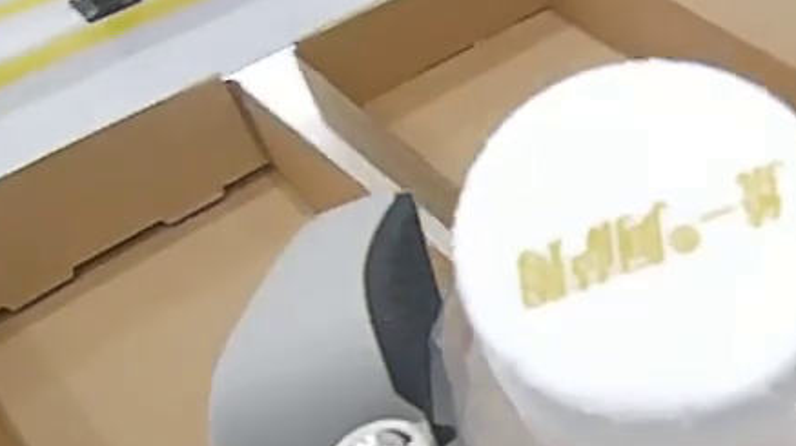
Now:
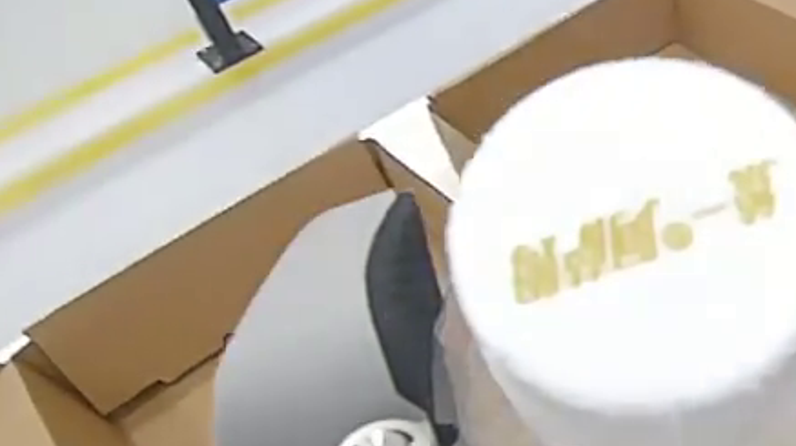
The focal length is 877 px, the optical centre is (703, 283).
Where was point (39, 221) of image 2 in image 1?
out of view
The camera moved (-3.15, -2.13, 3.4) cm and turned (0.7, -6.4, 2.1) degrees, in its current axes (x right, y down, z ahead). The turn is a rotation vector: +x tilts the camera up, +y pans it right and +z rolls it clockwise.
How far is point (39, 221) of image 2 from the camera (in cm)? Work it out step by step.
Match in image 1: out of view, so can't triangulate
Estimated depth ≈ 186.6 cm
